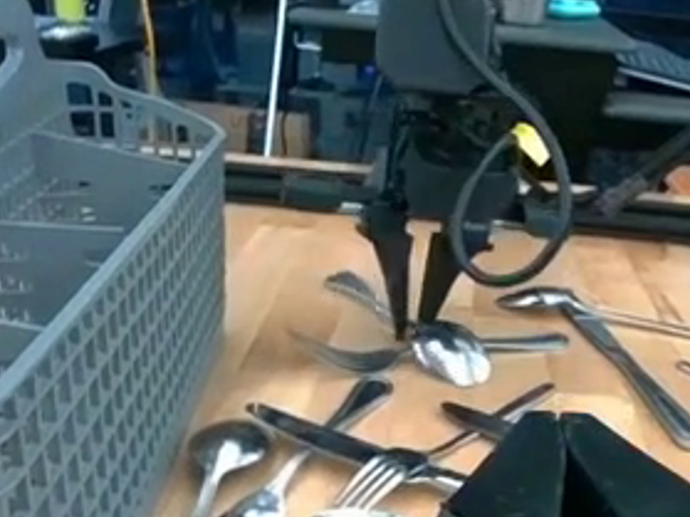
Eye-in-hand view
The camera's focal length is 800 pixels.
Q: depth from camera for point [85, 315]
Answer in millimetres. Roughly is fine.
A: 266 mm
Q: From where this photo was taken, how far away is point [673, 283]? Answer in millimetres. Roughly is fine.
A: 635 mm
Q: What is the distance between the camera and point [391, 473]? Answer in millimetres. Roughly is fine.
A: 379 mm
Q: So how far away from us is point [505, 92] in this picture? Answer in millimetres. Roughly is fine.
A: 408 mm
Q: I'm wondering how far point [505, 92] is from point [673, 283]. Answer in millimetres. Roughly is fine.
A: 314 mm
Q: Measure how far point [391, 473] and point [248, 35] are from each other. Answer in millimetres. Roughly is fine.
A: 3185 mm
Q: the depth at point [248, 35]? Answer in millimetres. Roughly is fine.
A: 3380 mm
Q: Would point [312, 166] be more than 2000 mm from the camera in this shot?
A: No
